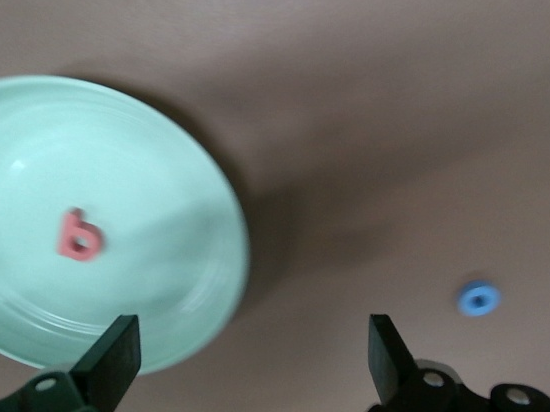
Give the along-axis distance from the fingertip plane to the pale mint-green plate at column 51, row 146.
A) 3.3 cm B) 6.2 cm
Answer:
B
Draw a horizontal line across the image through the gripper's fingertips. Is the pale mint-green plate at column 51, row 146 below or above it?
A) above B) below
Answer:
A
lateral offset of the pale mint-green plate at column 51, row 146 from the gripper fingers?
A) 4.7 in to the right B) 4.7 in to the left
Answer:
B
